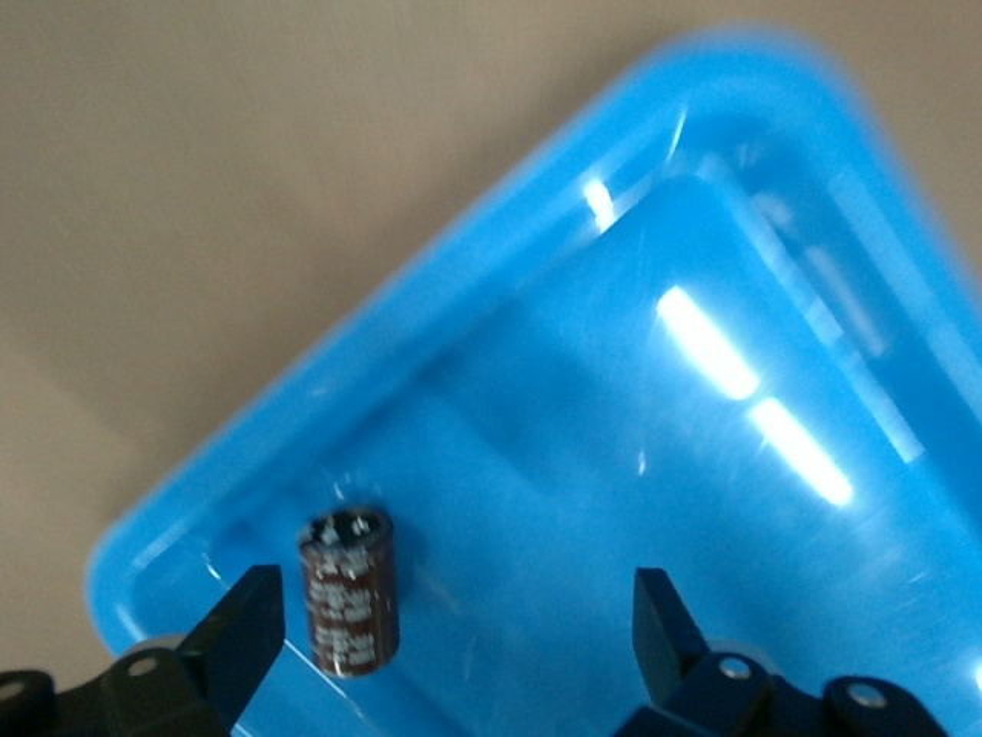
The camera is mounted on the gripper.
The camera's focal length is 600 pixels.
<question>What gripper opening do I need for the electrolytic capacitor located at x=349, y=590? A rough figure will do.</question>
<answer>Around 3 centimeters, I'd say.</answer>
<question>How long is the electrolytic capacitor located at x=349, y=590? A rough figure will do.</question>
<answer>Best guess, 5 centimeters.</answer>
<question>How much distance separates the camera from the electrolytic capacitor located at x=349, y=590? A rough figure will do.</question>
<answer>I'd estimate 17 centimeters.</answer>
